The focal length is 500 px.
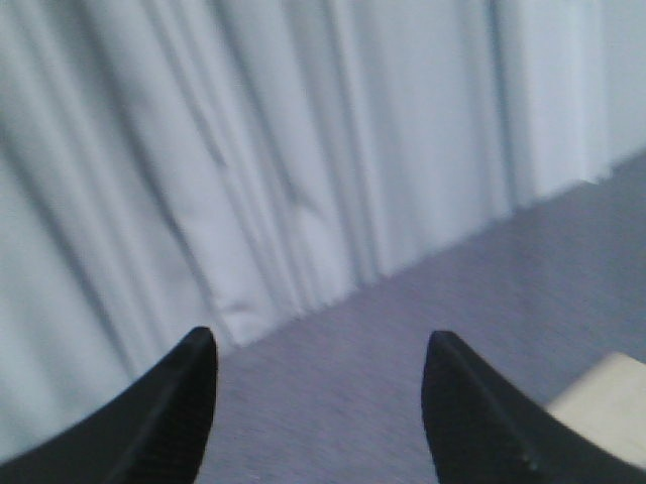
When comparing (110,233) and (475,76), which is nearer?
(110,233)

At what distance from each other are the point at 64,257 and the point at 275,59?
0.332 meters

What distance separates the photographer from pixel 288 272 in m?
0.678

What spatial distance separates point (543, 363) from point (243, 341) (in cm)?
36.4

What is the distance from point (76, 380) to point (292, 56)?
17.98 inches

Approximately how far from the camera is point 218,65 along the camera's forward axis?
0.558 metres

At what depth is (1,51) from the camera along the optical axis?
0.462m

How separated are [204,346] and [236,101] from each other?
51.0 centimetres

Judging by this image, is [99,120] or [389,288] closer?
[99,120]

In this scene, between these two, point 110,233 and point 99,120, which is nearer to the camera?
point 99,120

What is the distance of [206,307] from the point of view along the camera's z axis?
64.9 centimetres

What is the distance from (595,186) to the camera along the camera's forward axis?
957 mm

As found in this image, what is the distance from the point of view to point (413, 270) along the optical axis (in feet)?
2.514

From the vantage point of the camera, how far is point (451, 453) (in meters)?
0.097

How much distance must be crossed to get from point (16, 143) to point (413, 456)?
0.488 meters

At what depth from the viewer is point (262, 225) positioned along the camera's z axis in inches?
25.08

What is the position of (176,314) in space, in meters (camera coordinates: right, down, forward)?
(-0.180, 0.113, 0.610)

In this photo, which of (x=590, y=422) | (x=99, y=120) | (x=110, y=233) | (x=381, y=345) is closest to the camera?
(x=590, y=422)

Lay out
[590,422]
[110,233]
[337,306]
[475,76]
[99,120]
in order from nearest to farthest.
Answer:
[590,422]
[99,120]
[110,233]
[337,306]
[475,76]

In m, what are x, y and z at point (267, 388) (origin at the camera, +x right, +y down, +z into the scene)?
(-0.063, 0.188, 0.561)

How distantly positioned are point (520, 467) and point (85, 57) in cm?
54.9

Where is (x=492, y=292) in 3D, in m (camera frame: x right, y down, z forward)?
(0.228, 0.096, 0.675)

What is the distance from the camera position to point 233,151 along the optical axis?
59.5 cm
